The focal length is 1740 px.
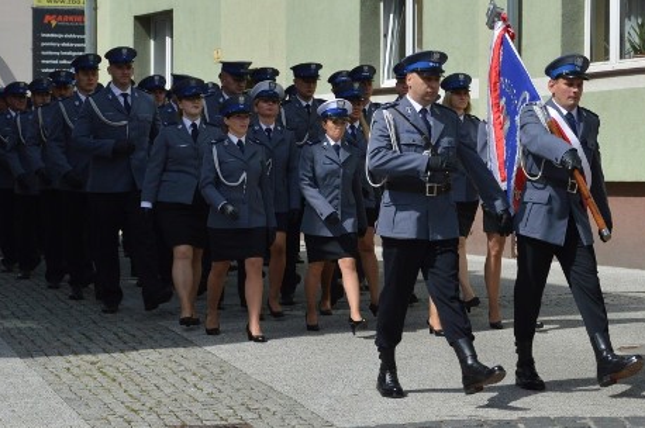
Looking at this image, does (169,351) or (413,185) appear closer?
(413,185)

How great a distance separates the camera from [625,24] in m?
18.2

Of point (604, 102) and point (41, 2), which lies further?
point (41, 2)

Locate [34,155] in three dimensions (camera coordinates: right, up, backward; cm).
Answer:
(-275, 56, -1668)

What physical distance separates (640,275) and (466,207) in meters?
4.56

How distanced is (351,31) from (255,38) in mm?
2764

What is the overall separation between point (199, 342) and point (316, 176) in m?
1.55

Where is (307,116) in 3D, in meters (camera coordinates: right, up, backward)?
(-0.12, 0.81, -14.35)

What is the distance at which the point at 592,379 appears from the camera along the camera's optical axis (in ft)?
33.1

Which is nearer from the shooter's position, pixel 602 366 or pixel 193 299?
pixel 602 366

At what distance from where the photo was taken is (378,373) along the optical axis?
10.2 m

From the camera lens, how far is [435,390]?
9689mm

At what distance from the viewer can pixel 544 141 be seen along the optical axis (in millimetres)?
9426

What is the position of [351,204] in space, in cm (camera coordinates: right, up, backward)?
(21, 7, -1277)

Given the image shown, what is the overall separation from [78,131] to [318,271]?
2640mm

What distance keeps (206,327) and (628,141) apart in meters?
6.66

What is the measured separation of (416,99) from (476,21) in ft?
34.6

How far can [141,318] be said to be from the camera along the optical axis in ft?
44.6

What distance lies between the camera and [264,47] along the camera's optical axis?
24.6m

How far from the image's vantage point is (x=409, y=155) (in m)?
9.38

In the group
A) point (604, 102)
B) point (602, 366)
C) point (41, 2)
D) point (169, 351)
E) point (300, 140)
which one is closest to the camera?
point (602, 366)

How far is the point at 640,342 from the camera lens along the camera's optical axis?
38.5ft

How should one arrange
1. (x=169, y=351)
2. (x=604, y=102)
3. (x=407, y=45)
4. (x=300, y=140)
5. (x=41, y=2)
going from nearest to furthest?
(x=169, y=351), (x=300, y=140), (x=604, y=102), (x=407, y=45), (x=41, y=2)
